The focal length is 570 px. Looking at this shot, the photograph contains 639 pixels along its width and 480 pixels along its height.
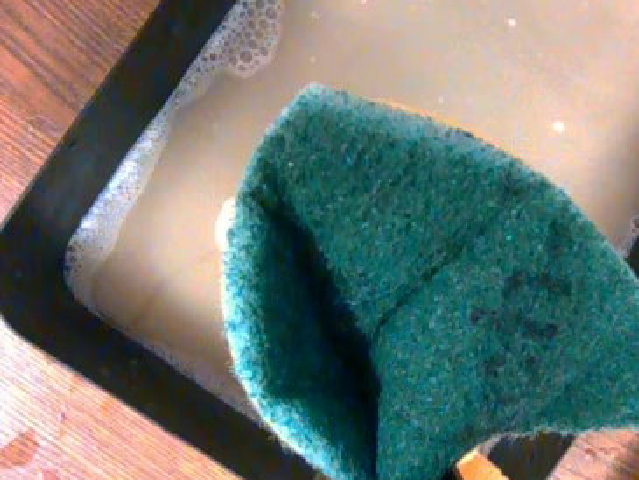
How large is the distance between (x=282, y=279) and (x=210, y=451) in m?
0.12

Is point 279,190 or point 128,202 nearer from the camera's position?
point 279,190

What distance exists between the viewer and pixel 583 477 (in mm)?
215

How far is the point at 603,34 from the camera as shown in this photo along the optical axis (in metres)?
0.21

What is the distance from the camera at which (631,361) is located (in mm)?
69

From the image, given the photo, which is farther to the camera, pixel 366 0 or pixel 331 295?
pixel 366 0

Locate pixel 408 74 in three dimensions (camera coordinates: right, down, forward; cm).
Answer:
(3.4, -6.3, 21.6)

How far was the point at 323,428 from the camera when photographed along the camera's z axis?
3.03 inches

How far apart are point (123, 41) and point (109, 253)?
0.08 m

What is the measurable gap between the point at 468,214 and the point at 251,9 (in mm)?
170

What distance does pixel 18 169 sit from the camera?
22.8cm

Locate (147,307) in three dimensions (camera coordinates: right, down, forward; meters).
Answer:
(-0.062, 0.025, 0.216)

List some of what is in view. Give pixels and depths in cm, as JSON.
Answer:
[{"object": "soapy tray", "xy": [51, 246], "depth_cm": 20.5}, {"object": "green sponge", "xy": [428, 293], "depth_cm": 7.8}]

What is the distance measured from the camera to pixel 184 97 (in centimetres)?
21.7

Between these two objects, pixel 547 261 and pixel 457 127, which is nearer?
pixel 547 261

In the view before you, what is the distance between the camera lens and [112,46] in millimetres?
228

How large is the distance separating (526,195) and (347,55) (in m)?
0.16

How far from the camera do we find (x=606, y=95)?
212 mm
